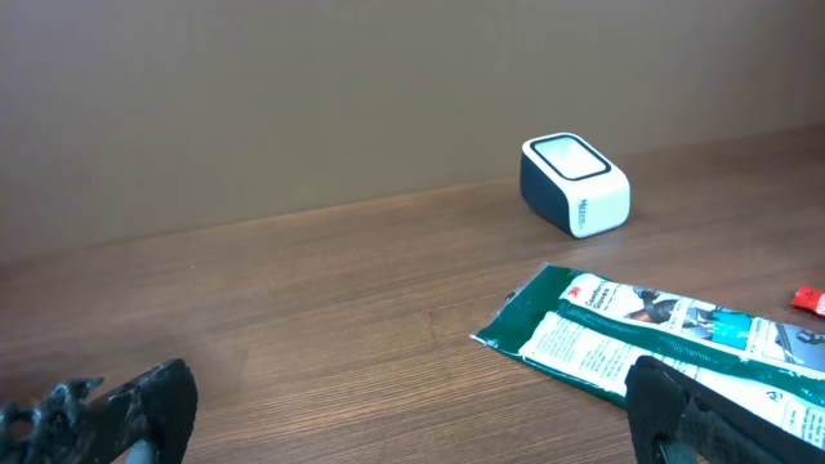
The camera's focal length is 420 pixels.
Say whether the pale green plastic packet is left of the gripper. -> No.
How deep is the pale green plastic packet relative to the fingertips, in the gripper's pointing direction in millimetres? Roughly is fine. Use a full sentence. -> In the gripper's forward direction, the gap from the tips to the pale green plastic packet measures 210 millimetres.
